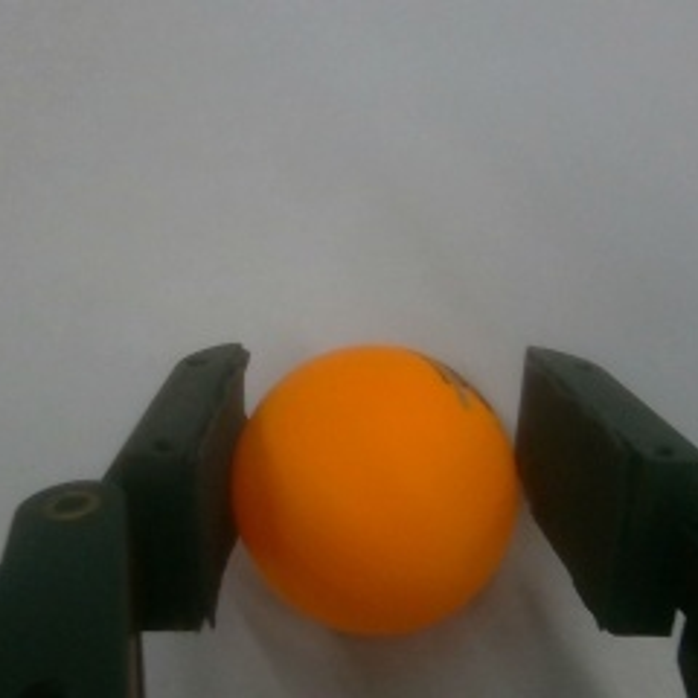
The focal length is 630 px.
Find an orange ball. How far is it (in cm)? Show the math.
Location: (370, 492)
Edge pixels: (245, 426), (503, 554)
Span in pixels = sqrt((503 - 245)**2 + (554 - 426)**2) = 288 px
True span ~ 3.7 cm
Distance from the camera = focal length * true span / span in pixels = 630 * 3.7 / 288 = 8.1 cm
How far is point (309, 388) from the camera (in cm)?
8.4
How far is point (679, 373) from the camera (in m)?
0.121
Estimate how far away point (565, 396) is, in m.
0.079
